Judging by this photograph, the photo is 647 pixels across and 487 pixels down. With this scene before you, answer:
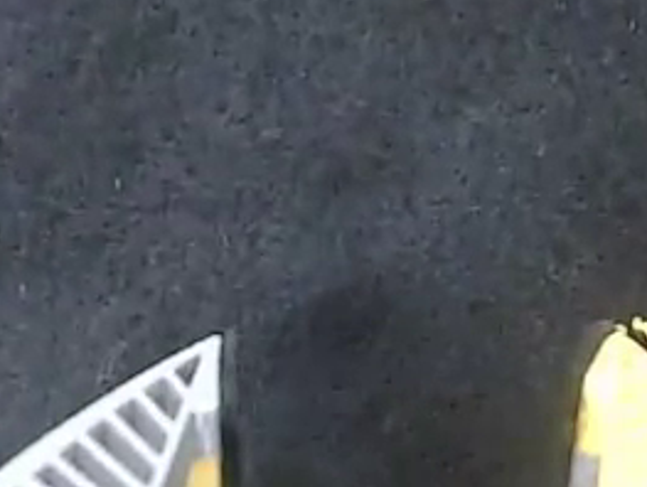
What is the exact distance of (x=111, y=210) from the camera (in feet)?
0.47

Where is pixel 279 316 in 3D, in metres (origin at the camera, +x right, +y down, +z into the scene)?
(-0.006, 0.009, 0.145)

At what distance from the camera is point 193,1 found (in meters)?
0.15

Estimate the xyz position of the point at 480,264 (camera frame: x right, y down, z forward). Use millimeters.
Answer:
(21, 3, 147)

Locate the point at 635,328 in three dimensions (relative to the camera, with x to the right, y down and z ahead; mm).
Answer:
(41, 11, 149)

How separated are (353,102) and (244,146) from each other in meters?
0.01

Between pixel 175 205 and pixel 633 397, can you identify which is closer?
pixel 633 397

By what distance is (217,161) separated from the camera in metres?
0.14

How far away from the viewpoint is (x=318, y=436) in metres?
0.14

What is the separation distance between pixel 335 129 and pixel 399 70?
1.2cm

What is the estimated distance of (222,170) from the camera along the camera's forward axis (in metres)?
0.14

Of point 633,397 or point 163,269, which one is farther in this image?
point 163,269

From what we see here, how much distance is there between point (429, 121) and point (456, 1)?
0.055 feet

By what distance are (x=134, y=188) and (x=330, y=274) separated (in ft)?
0.09

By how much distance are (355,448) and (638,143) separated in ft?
0.18

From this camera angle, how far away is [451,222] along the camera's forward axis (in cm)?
14.7

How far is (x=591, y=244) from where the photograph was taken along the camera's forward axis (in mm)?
149

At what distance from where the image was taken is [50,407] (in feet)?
0.47

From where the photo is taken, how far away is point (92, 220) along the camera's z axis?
5.65 inches
